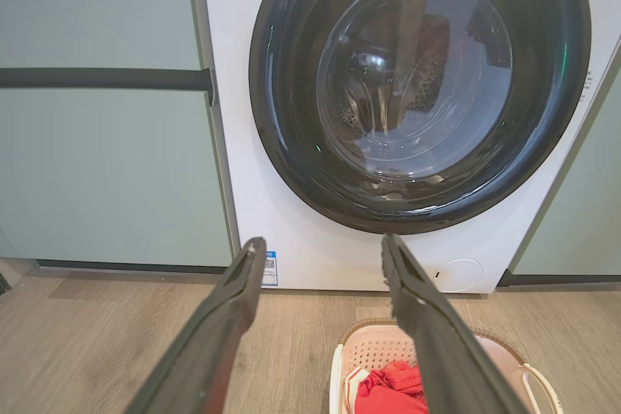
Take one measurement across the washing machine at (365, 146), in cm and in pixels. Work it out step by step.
Real span ≈ 60.5 cm
Endpoints: (225, 146), (570, 146)
Span in the image = 570 − 225 = 345 px
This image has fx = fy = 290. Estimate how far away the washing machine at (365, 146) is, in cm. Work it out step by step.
Depth = focal length × real span / span in the image = 290 × 60.5 / 345 = 50.9 cm
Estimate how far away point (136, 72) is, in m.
0.435
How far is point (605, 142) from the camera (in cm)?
52.1
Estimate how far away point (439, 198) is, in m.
0.529
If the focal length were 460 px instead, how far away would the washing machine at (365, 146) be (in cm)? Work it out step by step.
Depth = focal length × real span / span in the image = 460 × 60.5 / 345 = 80.7 cm
